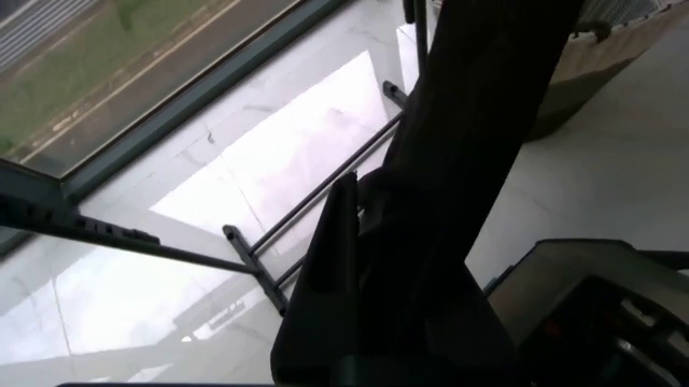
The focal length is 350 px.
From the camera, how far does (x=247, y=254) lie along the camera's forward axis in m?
1.107

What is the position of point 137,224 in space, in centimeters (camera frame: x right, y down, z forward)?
(-74.2, 10.6, 128.7)

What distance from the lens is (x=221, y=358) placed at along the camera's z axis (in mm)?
1068

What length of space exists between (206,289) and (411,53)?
42.28 inches

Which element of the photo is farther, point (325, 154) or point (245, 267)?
point (325, 154)

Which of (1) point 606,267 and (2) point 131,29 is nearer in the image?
(1) point 606,267

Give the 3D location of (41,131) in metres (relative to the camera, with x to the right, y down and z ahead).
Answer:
(-1.027, -0.221, 1.204)

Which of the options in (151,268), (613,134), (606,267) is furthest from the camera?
(151,268)

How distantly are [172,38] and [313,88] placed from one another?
20.17 inches

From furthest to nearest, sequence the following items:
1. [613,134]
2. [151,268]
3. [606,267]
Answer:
[151,268] → [613,134] → [606,267]

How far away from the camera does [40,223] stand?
0.494m

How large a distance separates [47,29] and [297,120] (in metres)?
0.763

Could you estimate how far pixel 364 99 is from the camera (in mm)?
1226

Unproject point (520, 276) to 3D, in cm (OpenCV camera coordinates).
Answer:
(37.3, 16.8, 71.7)

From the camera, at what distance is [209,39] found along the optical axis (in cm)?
128.8

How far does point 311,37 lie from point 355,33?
0.176 metres

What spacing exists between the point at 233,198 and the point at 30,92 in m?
0.698

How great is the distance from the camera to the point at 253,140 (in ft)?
4.209

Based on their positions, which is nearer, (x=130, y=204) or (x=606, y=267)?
(x=606, y=267)

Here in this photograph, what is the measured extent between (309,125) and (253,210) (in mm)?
356

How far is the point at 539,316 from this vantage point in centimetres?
68.1

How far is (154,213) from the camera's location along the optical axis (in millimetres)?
1288

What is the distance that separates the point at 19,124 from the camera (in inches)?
45.29
